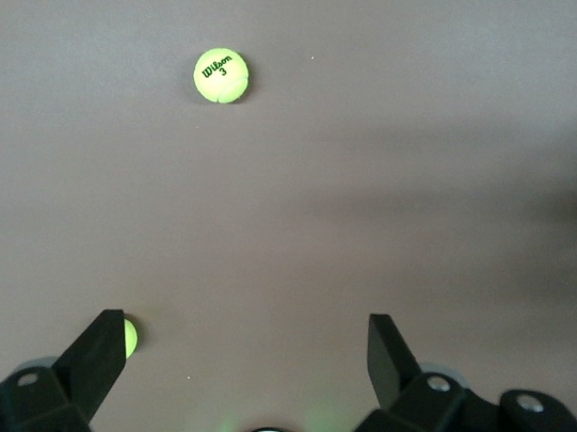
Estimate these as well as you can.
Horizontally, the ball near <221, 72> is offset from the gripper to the left.
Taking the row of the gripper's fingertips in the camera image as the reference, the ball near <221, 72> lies above it.
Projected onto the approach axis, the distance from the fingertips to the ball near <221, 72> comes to 35.1 cm.
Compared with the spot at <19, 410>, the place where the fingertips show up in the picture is higher.
